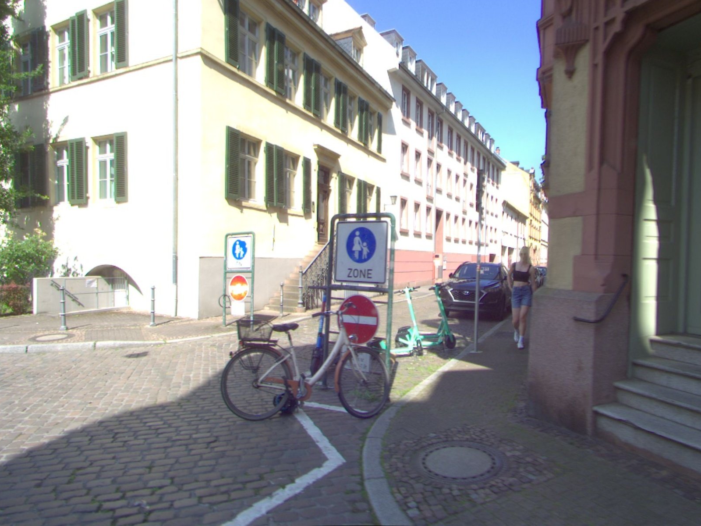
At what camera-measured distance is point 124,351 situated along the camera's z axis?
773cm

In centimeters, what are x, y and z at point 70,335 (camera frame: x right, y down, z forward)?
(-552, 139, 859)

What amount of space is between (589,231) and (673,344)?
3.69 ft

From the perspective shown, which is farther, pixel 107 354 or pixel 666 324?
pixel 107 354

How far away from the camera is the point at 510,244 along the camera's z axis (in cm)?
5045

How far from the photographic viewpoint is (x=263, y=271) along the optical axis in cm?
1310

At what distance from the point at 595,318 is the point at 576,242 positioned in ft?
2.27

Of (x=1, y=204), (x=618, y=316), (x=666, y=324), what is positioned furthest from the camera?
(x=1, y=204)

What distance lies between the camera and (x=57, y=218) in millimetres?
13589

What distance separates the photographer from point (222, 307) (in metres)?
11.6

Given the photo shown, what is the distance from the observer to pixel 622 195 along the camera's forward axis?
3.47 meters

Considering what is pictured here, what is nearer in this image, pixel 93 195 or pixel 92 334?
pixel 92 334

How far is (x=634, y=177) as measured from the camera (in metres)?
3.50

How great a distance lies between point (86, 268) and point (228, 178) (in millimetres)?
5296

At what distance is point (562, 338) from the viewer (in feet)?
12.1

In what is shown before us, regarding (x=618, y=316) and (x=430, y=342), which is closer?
(x=618, y=316)

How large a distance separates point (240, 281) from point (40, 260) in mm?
6252

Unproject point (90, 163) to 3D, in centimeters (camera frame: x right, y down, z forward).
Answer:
(-760, -278, 1282)

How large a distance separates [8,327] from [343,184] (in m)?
11.6

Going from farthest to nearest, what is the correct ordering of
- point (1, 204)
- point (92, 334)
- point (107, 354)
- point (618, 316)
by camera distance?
point (1, 204) → point (92, 334) → point (107, 354) → point (618, 316)

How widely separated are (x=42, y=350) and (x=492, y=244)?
3987 centimetres

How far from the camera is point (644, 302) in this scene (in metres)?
3.59

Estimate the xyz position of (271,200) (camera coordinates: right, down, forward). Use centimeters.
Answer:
(-242, -184, 1331)
